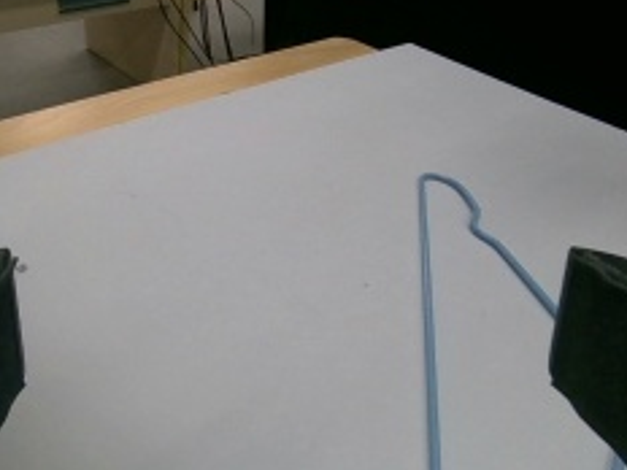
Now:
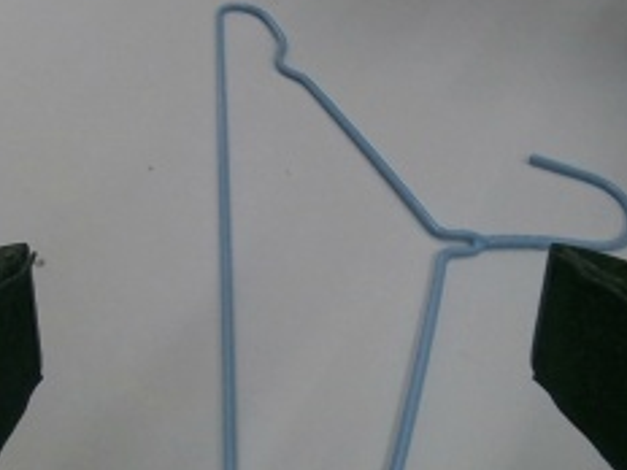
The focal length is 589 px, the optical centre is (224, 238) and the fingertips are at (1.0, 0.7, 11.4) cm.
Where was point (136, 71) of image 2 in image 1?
[351, 210]
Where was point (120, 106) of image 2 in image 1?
[338, 233]
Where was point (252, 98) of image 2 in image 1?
[450, 250]
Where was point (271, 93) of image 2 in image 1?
[467, 248]
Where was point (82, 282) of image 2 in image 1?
[308, 360]
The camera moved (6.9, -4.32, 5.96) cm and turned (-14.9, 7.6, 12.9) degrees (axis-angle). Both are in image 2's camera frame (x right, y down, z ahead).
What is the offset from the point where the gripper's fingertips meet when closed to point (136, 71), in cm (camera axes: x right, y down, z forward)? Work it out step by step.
Same point in image 1: (351, 210)
Lens distortion: small
Without the rotation = (351, 210) rotated by (14.9, -7.6, -12.9) degrees = (248, 34)
Disparity in x = 248 − 136 = 112 px
Pixels from centre = 248 − 224 = 24 px
Depth = (focal length × move right − pixels from centre × move ahead) / disparity = (589 × 6.9 − 24 × 5.96) / 112 = (4064.1 − 143.04) / 112 = 3921.06 / 112 = 35.0 cm
Right of the camera = (x − centre x) × depth / focal length = (136 − 224) × 35.0 / 589 = -5.2 cm
Down from the camera = (y − centre y) × depth / focal length = (71 − 238) × 35.0 / 589 = -9.9 cm
From the fingertips = (right, down, depth) − fingertips = (-5.2, -9.9, 35.0) − (1.0, 0.7, 11.4) = (-6.2, -10.6, 23.6) cm
Would the fingertips close on that exact spot? no
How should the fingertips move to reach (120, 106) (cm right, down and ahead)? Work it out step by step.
Same point in image 1: (338, 233)
Lens distortion: small
Without the rotation = (338, 233) rotated by (14.9, -7.6, -12.9) degrees = (240, 61)
Disparity in x = 240 − 120 = 120 px
Pixels from centre = 240 − 224 = 16 px
Depth = (focal length × move right − pixels from centre × move ahead) / disparity = (589 × 6.9 − 16 × 5.96) / 120 = (4064.1 − 95.36) / 120 = 3968.74 / 120 = 33.1 cm
Right of the camera = (x − centre x) × depth / focal length = (120 − 224) × 33.1 / 589 = -5.8 cm
Down from the camera = (y − centre y) × depth / focal length = (106 − 238) × 33.1 / 589 = -7.4 cm
From the fingertips = (right, down, depth) − fingertips = (-5.8, -7.4, 33.1) − (1.0, 0.7, 11.4) = (-6.8, -8.1, 21.7) cm
Would the fingertips close on that exact spot? no
